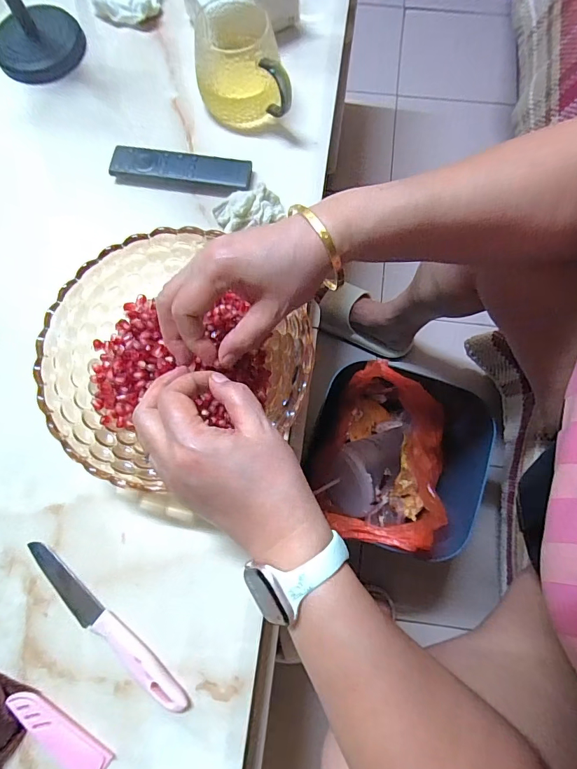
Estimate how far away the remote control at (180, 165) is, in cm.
46.1
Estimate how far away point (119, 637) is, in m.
0.34
